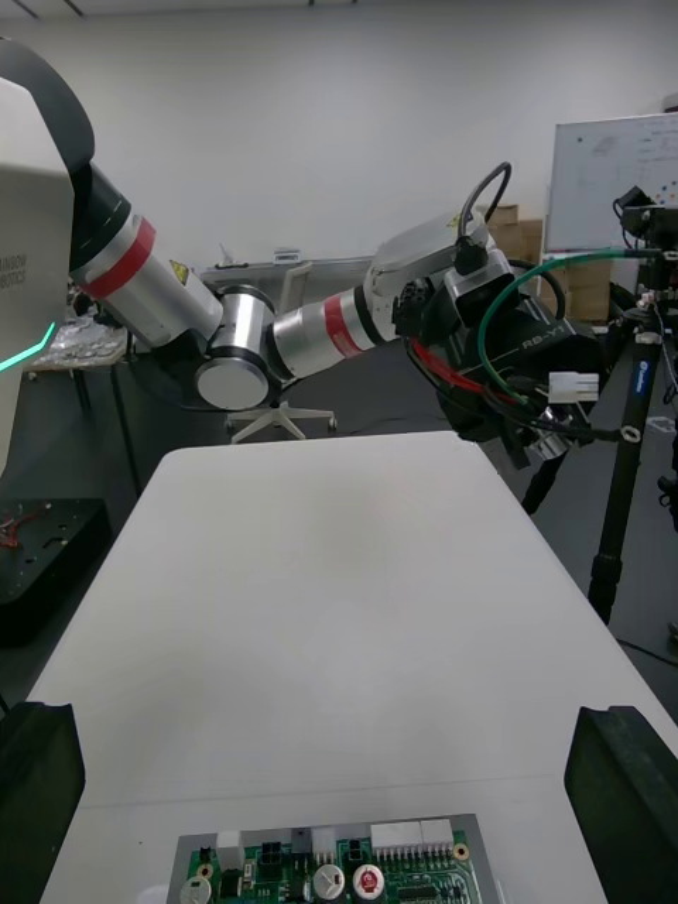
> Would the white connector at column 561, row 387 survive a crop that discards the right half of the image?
no
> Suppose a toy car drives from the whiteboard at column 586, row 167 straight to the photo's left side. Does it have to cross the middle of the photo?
yes
